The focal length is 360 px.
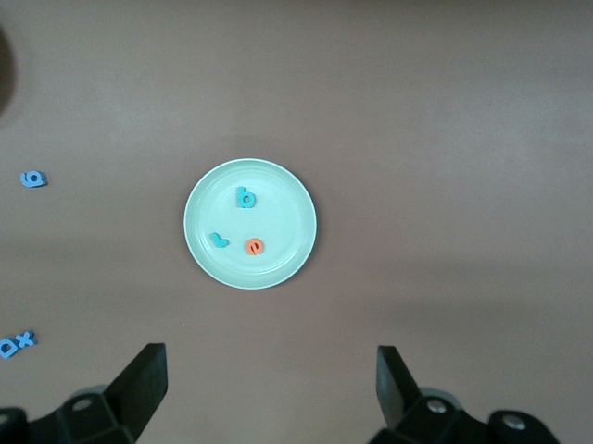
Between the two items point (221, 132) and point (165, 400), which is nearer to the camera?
point (221, 132)

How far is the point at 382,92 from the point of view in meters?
0.53

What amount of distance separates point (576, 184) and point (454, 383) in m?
0.37

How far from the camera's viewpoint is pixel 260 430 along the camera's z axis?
607 millimetres

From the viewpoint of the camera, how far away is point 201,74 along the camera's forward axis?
534mm

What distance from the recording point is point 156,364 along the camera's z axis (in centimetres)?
13.9

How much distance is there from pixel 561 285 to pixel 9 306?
0.90 meters

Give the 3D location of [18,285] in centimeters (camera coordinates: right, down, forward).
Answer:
(-46.1, 10.2, 58.5)

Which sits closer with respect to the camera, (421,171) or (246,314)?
(421,171)

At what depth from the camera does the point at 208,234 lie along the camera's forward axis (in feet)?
1.82

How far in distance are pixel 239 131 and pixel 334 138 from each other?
145 millimetres

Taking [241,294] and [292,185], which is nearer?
[292,185]

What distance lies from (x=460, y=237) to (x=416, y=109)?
0.21 meters

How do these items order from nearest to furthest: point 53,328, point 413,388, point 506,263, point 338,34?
point 413,388 < point 338,34 < point 506,263 < point 53,328

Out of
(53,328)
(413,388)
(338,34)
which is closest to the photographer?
(413,388)

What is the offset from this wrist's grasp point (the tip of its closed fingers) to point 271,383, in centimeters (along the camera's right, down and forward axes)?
(-3.5, 20.7, 43.1)

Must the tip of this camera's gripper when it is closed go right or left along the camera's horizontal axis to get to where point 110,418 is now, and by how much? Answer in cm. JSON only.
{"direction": "left", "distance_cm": 4.4}

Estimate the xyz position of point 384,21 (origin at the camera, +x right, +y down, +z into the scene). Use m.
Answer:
(0.125, -0.294, 0.518)

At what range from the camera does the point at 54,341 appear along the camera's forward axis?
597mm

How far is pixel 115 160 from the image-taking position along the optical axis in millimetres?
554

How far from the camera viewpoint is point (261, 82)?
533 mm

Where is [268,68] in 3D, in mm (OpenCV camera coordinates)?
(-45, -230, 530)

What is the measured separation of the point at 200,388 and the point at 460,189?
1.740ft

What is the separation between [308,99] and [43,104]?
407mm

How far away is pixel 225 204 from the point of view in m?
0.55

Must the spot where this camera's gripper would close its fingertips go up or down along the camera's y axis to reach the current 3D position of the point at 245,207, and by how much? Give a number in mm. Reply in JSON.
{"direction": "up", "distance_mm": 84}

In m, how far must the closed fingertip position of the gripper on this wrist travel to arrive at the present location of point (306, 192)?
0.38
